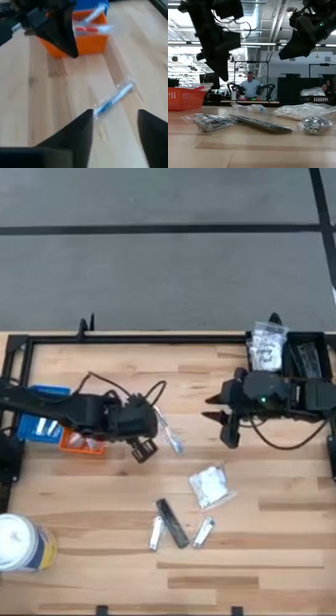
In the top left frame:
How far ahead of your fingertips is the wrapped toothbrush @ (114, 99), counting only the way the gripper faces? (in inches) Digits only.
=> 7.2
